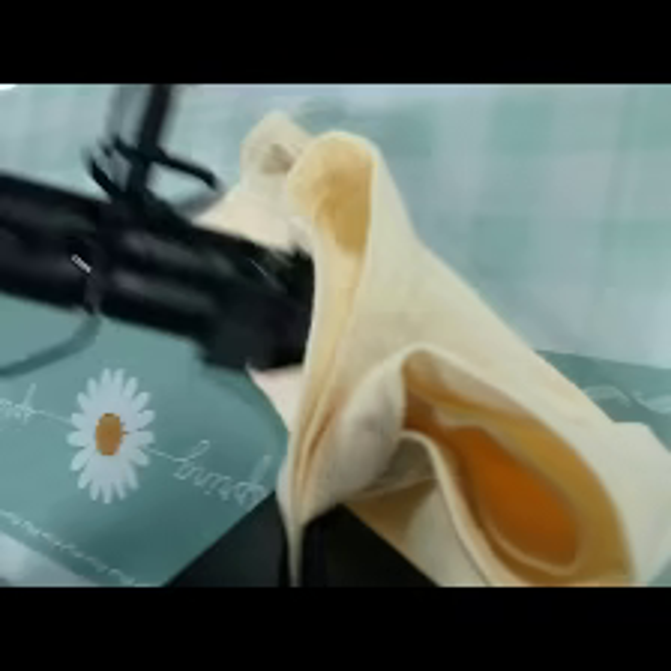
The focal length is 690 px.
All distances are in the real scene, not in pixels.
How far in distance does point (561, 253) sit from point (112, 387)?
414 mm

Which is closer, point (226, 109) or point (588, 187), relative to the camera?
point (588, 187)

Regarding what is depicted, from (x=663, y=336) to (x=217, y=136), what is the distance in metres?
0.390

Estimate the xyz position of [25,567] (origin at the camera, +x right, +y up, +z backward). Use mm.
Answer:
(-262, -192, -678)

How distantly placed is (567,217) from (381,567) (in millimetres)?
327

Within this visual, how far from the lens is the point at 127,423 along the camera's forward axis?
24.46 inches

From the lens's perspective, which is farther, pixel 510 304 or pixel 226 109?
pixel 226 109

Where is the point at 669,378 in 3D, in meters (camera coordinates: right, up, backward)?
(0.198, -0.003, -0.361)

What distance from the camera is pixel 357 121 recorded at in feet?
1.646

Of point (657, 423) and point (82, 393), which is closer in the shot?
point (657, 423)

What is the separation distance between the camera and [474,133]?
44.5cm

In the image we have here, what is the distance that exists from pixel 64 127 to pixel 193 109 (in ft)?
0.626

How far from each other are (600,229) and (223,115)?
1.101 feet

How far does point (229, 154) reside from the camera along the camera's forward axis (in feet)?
1.888

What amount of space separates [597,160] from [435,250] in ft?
0.348

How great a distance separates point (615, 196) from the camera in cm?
38.8

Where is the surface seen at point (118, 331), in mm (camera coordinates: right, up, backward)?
(-163, 39, -647)

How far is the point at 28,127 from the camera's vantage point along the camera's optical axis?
0.764 m

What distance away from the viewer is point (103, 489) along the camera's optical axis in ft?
2.062

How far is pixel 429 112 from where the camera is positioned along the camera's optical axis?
468 millimetres

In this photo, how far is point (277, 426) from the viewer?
0.515 metres
